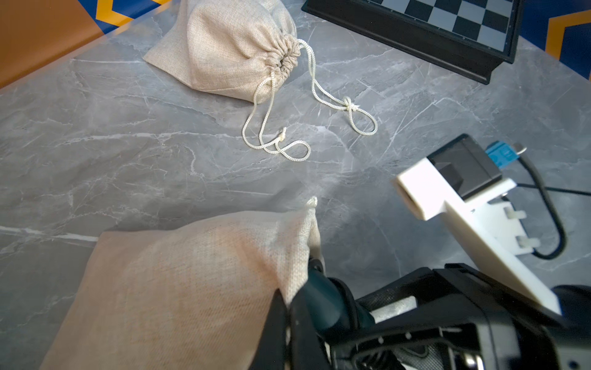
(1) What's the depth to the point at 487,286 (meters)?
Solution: About 0.119m
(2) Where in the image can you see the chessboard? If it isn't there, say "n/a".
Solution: 448,26
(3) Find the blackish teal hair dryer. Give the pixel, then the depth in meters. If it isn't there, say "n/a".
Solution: n/a
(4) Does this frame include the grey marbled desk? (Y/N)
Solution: Y
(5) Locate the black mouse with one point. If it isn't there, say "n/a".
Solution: n/a
